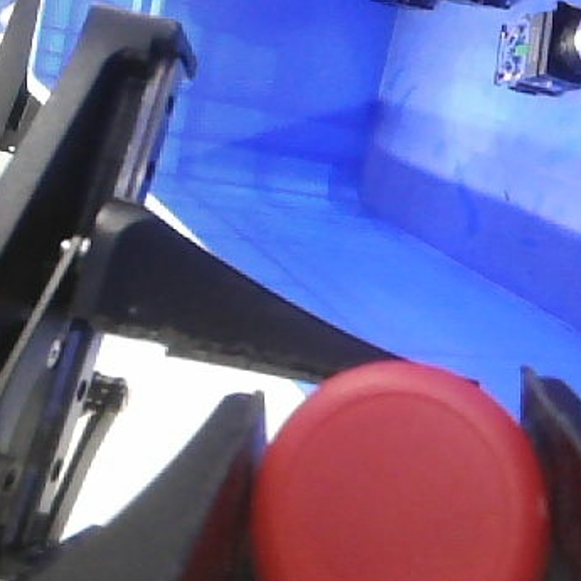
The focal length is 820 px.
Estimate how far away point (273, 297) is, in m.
0.160
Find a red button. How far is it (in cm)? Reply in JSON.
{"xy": [401, 517], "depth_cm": 9.7}
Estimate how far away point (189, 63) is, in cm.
17.0
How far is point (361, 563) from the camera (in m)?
0.094
